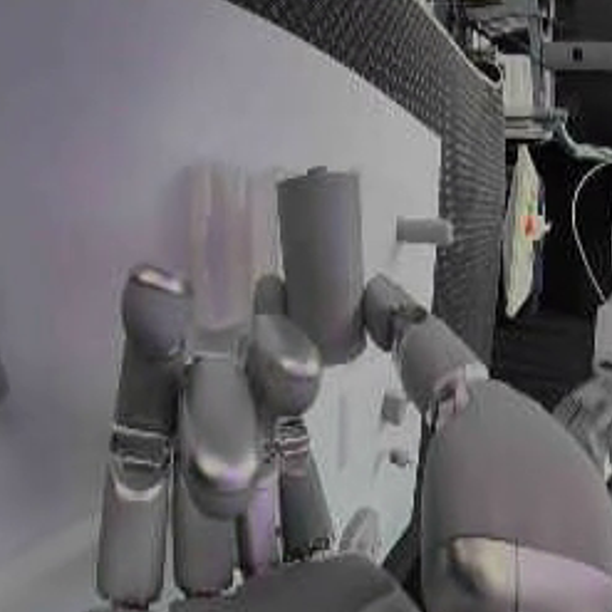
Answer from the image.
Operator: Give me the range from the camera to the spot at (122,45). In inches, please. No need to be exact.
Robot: 4 in
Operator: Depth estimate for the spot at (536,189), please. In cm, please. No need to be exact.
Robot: 130 cm
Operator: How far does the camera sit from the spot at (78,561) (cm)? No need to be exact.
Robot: 10 cm
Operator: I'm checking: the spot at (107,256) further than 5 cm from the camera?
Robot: yes
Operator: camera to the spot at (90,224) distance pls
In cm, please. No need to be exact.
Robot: 10 cm
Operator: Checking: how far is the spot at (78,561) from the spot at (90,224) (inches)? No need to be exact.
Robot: 4 in
